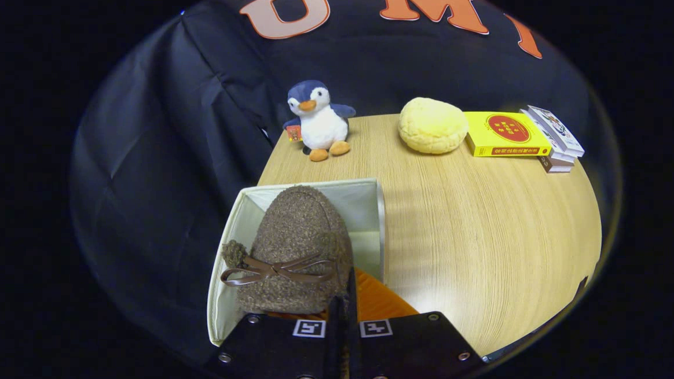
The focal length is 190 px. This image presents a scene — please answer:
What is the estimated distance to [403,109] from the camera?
1.358ft

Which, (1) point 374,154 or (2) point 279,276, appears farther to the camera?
(1) point 374,154

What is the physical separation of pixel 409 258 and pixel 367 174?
225 mm

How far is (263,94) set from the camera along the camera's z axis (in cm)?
66.8

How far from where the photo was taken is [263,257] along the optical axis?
11.9 cm

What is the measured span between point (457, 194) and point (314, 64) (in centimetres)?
60.9

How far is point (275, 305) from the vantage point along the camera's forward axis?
0.279ft

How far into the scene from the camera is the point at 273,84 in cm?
62.0

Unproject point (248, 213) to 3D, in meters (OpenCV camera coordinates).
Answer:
(-0.121, 0.037, 0.239)

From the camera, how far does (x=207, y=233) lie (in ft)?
2.091

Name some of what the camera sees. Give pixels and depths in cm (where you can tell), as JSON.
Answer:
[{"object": "yellow book", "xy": [506, 133]}, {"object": "brown fuzzy shoe", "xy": [298, 243], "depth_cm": 12.5}, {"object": "wooden table", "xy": [477, 243], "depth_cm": 25.7}, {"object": "open white storage box", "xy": [380, 221]}, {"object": "blue-and-white plush penguin", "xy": [318, 119], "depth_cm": 41.5}, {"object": "yellow bun-shaped cushion", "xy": [432, 125], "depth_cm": 33.6}]

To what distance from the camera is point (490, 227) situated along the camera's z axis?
265 millimetres

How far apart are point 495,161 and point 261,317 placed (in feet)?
1.738

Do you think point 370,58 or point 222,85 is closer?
point 370,58

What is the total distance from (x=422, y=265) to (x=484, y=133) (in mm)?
390

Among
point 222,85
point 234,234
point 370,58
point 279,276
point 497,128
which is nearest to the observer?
point 279,276

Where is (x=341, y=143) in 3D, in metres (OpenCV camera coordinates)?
(0.010, -0.131, 0.457)

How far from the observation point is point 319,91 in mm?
364
